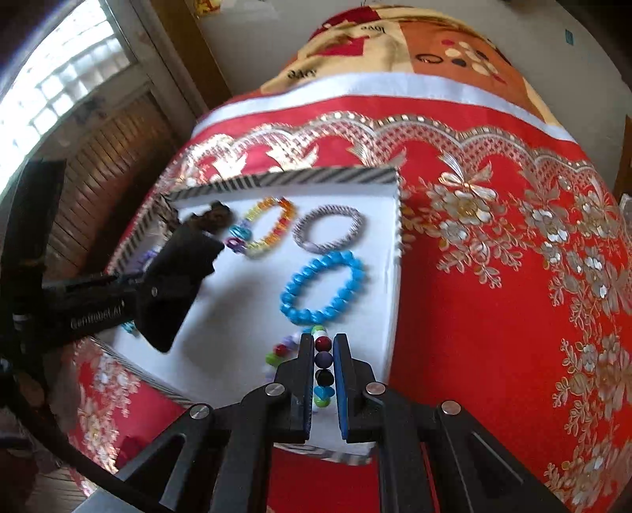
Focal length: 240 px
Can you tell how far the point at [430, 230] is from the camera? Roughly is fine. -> approx. 8 inches
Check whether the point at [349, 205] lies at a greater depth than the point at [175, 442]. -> yep
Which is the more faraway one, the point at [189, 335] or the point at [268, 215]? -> the point at [268, 215]
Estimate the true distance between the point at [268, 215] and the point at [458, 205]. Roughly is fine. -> approx. 8 inches
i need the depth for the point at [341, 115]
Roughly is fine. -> approx. 10 inches
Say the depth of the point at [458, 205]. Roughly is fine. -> approx. 8 inches
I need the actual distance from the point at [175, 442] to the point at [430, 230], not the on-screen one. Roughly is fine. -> approx. 9 inches
